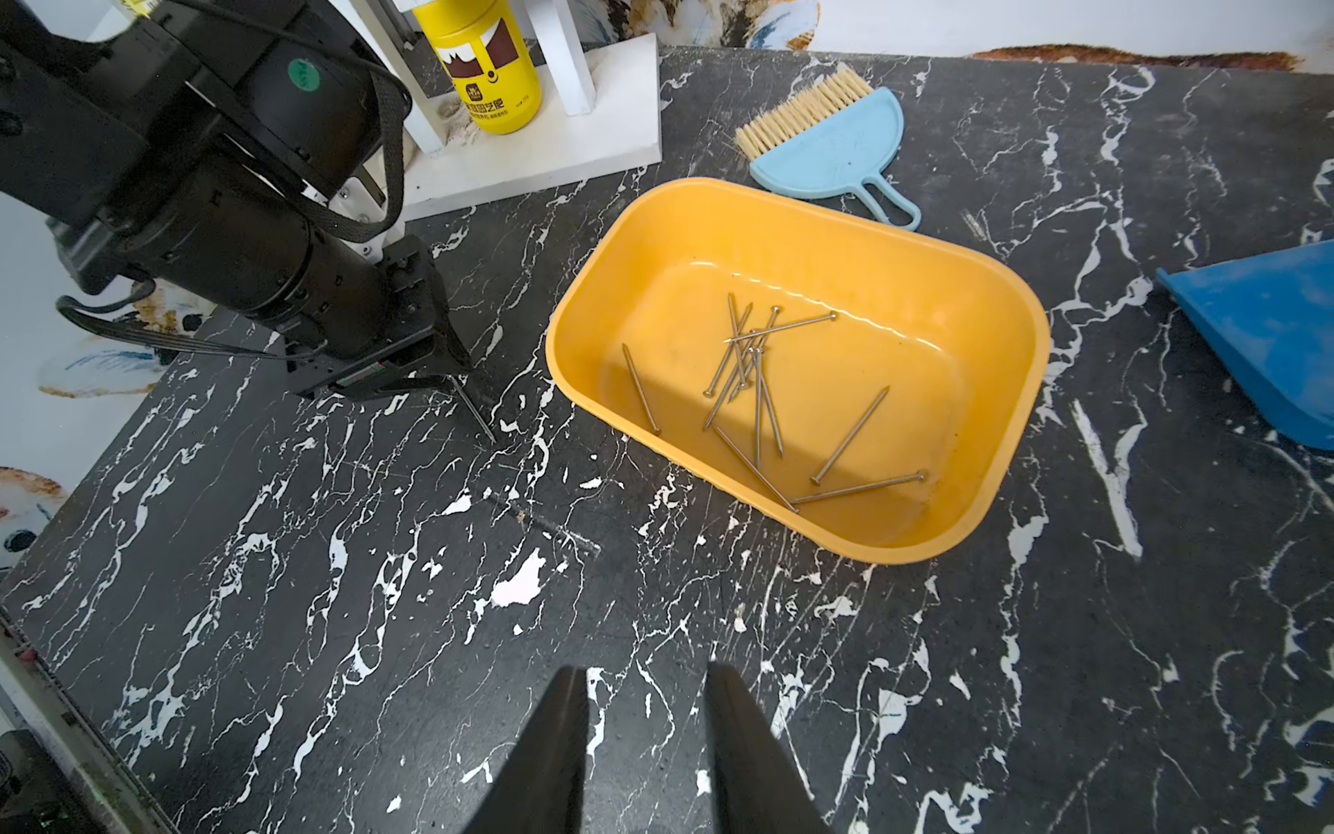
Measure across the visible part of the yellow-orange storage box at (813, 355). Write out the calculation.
Physical size ≈ 24.9 cm
Endpoints: (596, 247), (1012, 455)
Size in pixels = √((1012 − 596)² + (455 − 247)²) = 465 px
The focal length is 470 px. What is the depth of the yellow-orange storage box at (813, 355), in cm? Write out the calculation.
Depth = focal length × physical size / size in pixels = 470 × 24.9 / 465 = 25.2 cm
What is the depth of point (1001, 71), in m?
0.365
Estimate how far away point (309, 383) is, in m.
0.284
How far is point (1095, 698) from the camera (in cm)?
21.8
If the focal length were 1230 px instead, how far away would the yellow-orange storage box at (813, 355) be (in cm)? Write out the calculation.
Depth = focal length × physical size / size in pixels = 1230 × 24.9 / 465 = 65.9 cm
